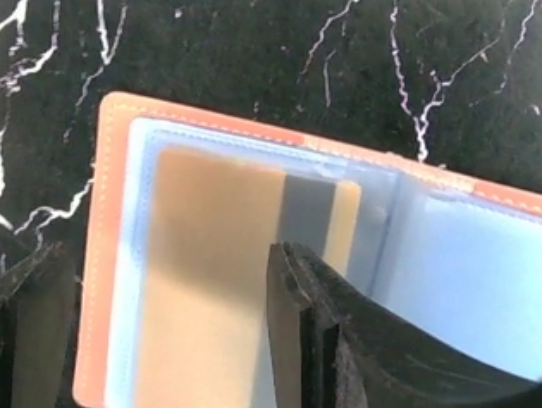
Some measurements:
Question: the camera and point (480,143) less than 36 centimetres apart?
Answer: yes

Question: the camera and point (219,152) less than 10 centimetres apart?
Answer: no

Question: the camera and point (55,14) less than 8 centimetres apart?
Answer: no

